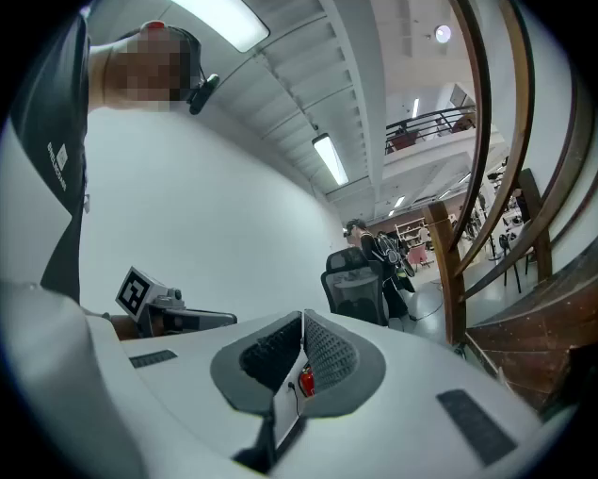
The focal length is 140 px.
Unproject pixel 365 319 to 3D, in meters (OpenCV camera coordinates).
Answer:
(0.550, 0.659, 1.006)

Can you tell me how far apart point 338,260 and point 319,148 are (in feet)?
3.905

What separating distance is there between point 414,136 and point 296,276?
4.353 m

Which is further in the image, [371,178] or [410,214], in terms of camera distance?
[410,214]

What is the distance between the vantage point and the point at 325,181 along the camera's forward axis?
2780 millimetres

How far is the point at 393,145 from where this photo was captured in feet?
8.975

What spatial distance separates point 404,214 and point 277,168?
5.514 m

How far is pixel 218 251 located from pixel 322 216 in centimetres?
212.0

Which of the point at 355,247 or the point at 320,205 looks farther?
the point at 320,205

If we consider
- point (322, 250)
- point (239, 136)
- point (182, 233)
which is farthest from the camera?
point (322, 250)

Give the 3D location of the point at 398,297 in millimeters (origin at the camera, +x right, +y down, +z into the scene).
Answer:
(1326, 773, 1560)

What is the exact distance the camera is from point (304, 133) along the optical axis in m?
1.505

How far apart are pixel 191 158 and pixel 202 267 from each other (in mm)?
647

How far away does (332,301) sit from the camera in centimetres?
118.3

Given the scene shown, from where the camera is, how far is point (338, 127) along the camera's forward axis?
1.502 m

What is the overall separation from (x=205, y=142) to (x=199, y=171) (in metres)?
0.272

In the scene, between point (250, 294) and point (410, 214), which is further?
point (410, 214)

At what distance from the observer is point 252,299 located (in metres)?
0.819

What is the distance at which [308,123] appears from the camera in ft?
4.488

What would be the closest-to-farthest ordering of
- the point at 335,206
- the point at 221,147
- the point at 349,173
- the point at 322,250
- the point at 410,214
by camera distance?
the point at 221,147 → the point at 322,250 → the point at 349,173 → the point at 335,206 → the point at 410,214

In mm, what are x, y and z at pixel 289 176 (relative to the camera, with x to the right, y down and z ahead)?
(-130, -849, 1816)

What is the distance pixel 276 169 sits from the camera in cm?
155.8

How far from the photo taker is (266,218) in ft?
3.818
